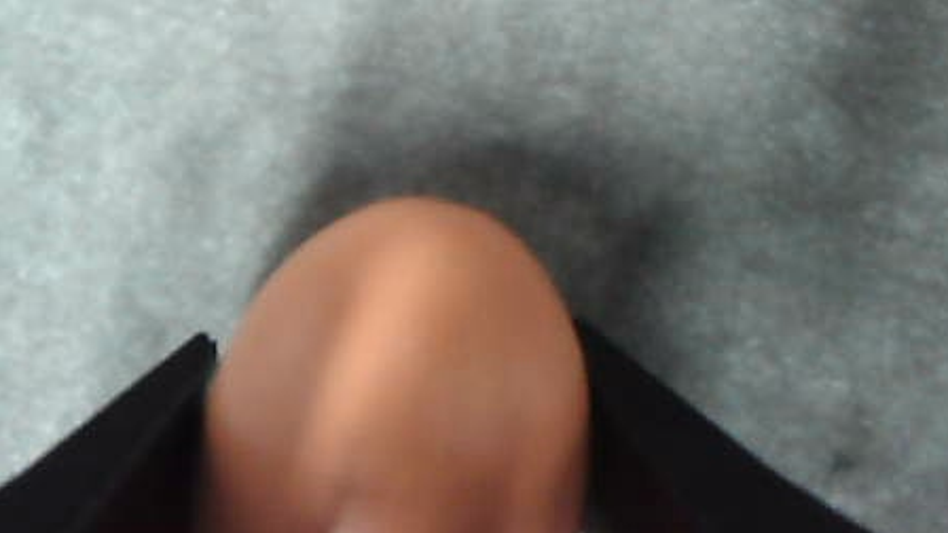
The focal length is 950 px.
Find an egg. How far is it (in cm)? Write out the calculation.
Position in the image: (398, 398)
Endpoints: (206, 418), (587, 418)
Span in pixels = 587 - 206 = 381 px
Real span ~ 3.8 cm
Distance from the camera = focal length * real span / span in pixels = 950 * 3.8 / 381 = 9.5 cm
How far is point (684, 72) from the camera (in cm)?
12.4
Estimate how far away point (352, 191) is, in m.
0.131
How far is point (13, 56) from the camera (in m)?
0.139
